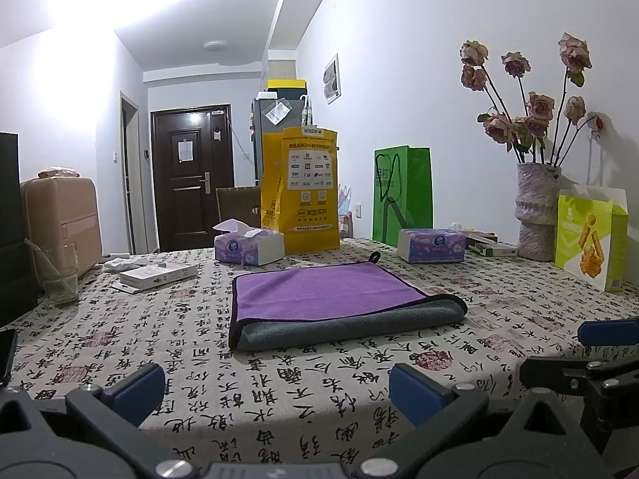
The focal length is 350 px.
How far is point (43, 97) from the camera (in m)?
2.342
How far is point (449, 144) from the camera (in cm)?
118.8
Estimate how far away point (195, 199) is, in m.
4.847
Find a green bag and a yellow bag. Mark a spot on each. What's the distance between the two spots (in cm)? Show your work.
Green bag: at (401, 169), depth ~ 83.6 cm
Yellow bag: at (299, 182), depth ~ 79.6 cm
Offset in the image plane ~ 27.4 cm
Depth offset = 83.6 - 79.6 = 4.0 cm
Distance = sqrt(offset in the image plane**2 + depth offset**2) = sqrt(27.4**2 + 4.0**2) = 27.7 cm
